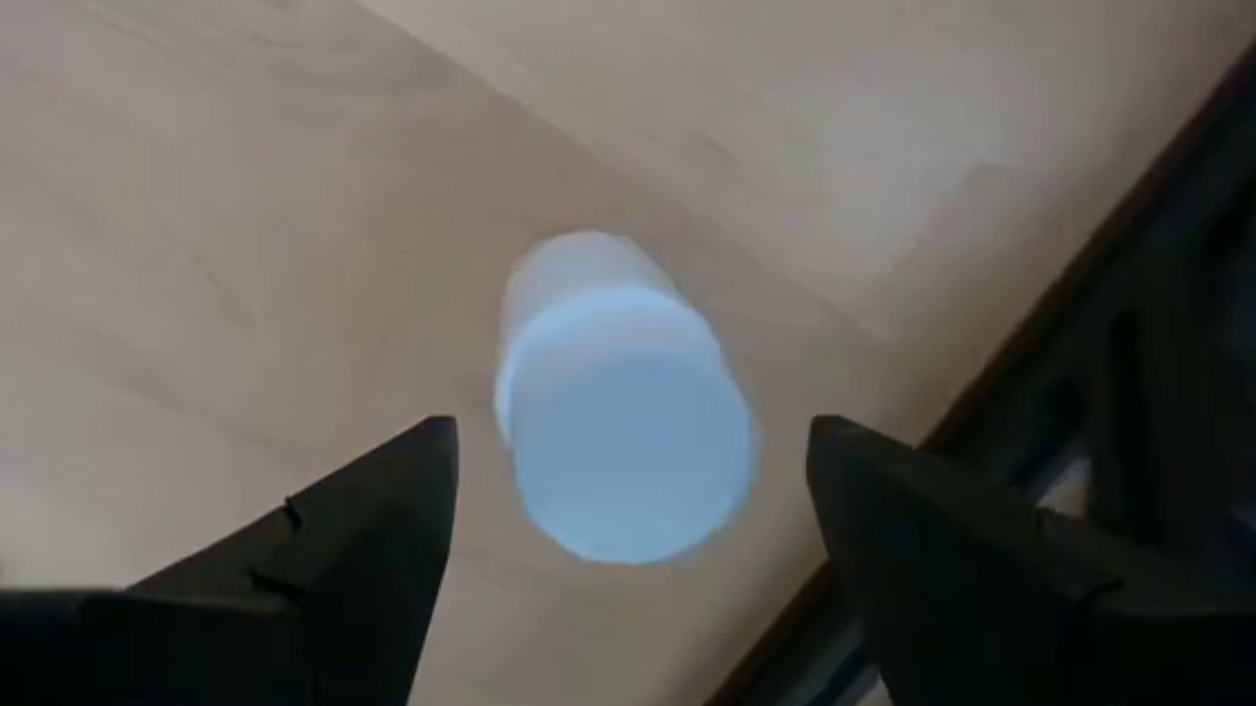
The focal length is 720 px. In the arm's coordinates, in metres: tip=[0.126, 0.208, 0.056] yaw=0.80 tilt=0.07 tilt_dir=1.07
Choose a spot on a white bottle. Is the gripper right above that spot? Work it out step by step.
White bottle: at (629, 428)
Where the gripper would land: (629, 440)
Offset right in the image: about -0.002 m
Offset up in the image: about 0.008 m
Image right, in the arm's axes = (cos(yaw), sin(yaw)) = (cos(0.80), sin(0.80)) = (0.697, 0.717)
Image up, in the arm's axes = (-sin(yaw), cos(yaw)) = (-0.717, 0.697)
Move = offset right * image right + offset up * image up = -0.002 * (0.697, 0.717) + 0.008 * (-0.717, 0.697) = (-0.007, 0.004) m
Target = tip + move = (0.126, 0.208) + (-0.007, 0.004) = (0.119, 0.212) m
Distance to move = sqrt((-0.007)^2 + 0.004^2) = 0.008 m
Lined up (within 0.02 m)? 0.008 < 0.02, so yes
